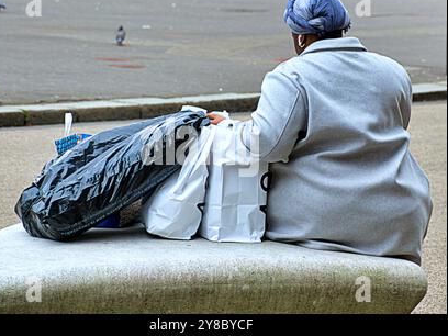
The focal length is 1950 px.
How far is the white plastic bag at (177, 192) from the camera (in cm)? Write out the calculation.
Opposite edges: (205, 126), (187, 239)
Actual span ≈ 39.9 cm
Span in pixels = √((205 - 187)² + (239 - 126)²) = 114 px
Depth = focal length × actual span / span in pixels = 1950 × 39.9 / 114 = 682.5 cm
